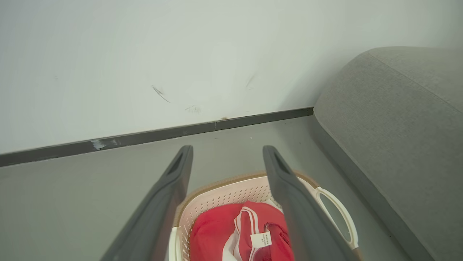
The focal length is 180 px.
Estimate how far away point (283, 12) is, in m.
0.390
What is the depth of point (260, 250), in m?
0.279
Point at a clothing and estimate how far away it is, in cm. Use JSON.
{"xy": [213, 235], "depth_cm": 30.4}
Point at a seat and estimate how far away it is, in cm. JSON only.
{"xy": [398, 127], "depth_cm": 34.7}
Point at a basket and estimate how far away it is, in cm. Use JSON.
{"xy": [224, 194], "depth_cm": 34.7}
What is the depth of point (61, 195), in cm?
39.6
